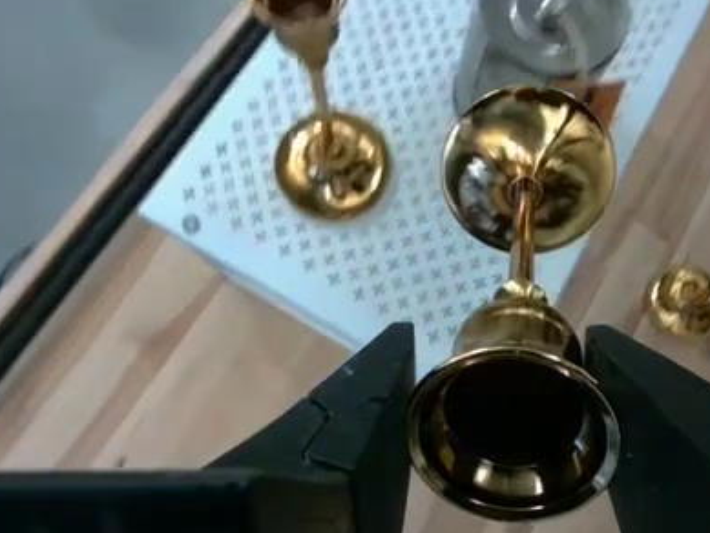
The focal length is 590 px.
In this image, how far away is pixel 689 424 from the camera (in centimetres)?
6.4

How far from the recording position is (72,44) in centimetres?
152.4

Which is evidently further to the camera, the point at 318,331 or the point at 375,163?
the point at 318,331

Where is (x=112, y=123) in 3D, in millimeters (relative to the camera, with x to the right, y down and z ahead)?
(-556, -334, 1471)

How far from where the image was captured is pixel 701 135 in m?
0.505

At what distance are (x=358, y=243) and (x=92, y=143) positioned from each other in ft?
4.264

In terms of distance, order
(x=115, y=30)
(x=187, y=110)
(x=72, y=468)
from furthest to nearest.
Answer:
1. (x=115, y=30)
2. (x=187, y=110)
3. (x=72, y=468)

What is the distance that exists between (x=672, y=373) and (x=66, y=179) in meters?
1.545

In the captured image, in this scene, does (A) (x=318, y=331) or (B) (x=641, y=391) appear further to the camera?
(A) (x=318, y=331)

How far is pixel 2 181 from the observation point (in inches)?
57.22

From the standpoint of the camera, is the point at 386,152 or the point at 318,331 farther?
the point at 318,331

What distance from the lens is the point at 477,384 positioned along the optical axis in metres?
0.091

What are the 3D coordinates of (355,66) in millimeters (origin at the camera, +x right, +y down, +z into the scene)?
(1, -123, 366)

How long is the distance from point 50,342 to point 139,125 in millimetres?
190

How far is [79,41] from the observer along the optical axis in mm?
1526

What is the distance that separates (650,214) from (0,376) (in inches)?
21.35

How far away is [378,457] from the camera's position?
70mm

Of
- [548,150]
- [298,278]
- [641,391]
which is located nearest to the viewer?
[641,391]

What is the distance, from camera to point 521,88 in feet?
0.692

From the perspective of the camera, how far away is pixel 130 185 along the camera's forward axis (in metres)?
0.517

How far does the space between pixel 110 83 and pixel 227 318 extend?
47.40 inches

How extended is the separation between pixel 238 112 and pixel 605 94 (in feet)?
0.692

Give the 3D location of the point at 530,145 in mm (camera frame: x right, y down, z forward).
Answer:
(64, -44, 208)
